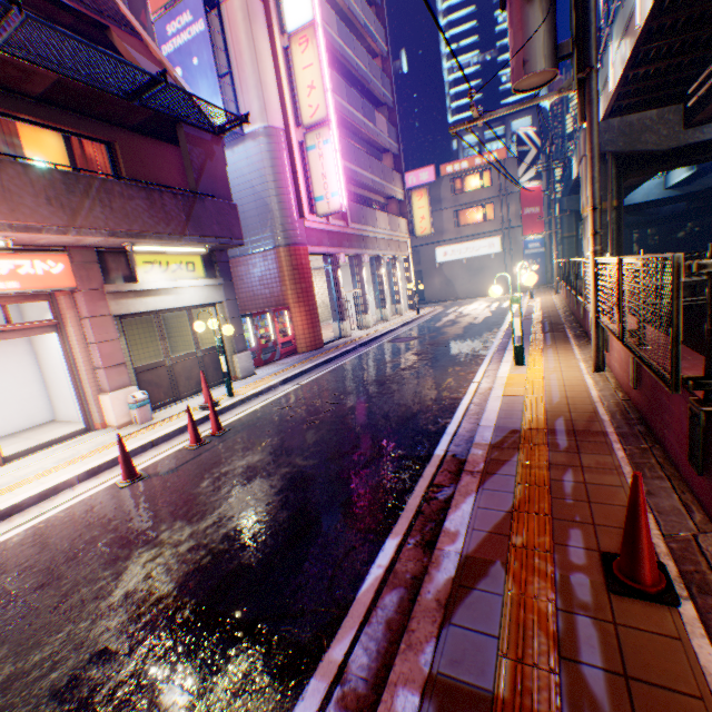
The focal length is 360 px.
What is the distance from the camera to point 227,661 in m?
2.69

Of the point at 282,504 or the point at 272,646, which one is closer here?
the point at 272,646

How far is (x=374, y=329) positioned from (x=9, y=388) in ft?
48.6

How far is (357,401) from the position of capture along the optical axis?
8.44m

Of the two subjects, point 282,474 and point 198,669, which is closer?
point 198,669

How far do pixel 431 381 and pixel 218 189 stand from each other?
26.7 ft

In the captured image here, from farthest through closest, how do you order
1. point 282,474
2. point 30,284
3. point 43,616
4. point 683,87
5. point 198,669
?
point 683,87, point 30,284, point 282,474, point 43,616, point 198,669

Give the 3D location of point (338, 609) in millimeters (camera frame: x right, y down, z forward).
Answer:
(-145, 2123, 2986)

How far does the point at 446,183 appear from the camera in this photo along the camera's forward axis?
34562mm

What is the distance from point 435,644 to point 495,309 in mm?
22339

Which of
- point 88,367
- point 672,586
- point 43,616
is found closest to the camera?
point 672,586

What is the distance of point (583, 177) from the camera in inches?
827

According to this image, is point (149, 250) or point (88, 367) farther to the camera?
point (149, 250)

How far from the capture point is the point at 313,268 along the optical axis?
27594mm

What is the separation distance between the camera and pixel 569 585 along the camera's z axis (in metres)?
2.65

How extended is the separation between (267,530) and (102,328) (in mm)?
6752

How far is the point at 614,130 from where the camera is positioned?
63.0ft

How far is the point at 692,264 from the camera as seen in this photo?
267 centimetres

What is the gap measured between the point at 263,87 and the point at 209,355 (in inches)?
422

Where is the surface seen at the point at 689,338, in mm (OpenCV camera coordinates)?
(28926, -1497, 30906)

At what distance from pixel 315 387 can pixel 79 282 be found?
19.7 feet

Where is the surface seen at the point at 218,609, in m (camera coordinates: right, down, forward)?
(-1.22, 2.25, 3.17)

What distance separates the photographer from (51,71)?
675 centimetres
